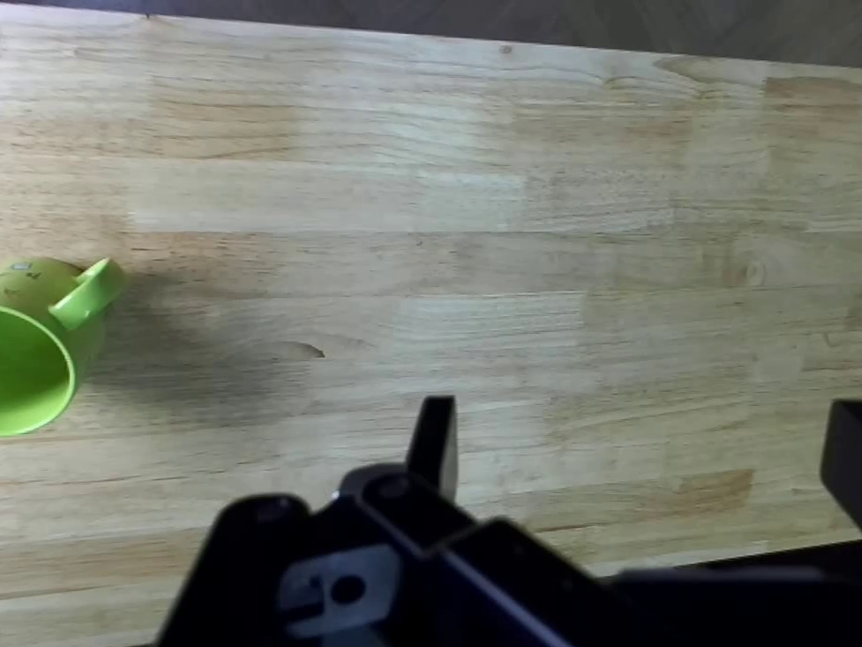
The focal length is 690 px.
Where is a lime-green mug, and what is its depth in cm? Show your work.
Location: (7, 345)
Edges: (19, 261), (19, 432)
Apparent size = 432 − 261 = 171 px
Physical size ≈ 11.1 cm
Depth = focal length × physical size / apparent size = 690 × 11.1 / 171 = 44.8 cm
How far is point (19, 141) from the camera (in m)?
0.437
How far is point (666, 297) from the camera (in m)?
0.612
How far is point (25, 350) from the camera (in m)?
0.484
